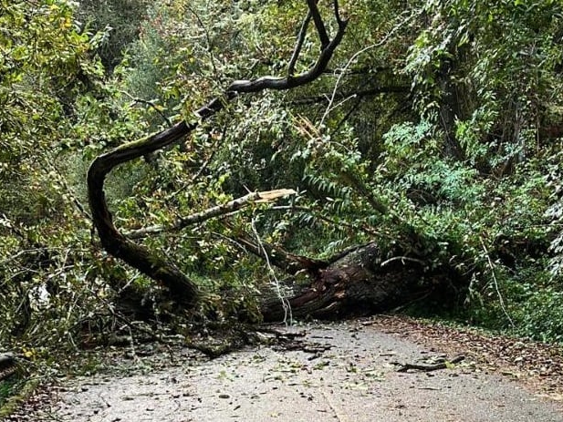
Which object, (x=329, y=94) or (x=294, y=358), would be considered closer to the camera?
(x=294, y=358)

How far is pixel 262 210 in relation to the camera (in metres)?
9.92

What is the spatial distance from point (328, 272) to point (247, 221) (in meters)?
2.91

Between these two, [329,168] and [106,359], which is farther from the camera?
[329,168]

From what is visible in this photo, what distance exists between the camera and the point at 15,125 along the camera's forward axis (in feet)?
17.7

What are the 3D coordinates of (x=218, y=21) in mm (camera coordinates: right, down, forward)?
(-1659, -5001, 15859)

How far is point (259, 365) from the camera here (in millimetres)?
7525

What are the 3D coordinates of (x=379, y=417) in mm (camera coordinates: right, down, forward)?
(807, 1712, 4969)

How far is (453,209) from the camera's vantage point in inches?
493

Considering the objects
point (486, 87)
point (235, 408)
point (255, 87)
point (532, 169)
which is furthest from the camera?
point (532, 169)

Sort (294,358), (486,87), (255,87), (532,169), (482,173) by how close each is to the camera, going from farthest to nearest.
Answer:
(482,173) → (532,169) → (486,87) → (294,358) → (255,87)

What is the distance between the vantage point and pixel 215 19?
627 inches

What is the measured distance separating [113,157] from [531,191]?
771 centimetres

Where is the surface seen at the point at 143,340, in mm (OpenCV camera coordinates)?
(-1997, 1878, 8728)

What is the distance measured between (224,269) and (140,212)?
5.93 feet

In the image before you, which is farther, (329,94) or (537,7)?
(329,94)

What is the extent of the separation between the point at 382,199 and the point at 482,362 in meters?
4.63

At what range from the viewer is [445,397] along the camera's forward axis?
5509mm

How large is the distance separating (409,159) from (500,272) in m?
3.08

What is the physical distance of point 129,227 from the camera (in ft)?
26.3

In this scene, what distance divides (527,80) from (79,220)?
6.20 meters

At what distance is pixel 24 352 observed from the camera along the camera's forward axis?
5515 millimetres

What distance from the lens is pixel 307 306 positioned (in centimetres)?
1126
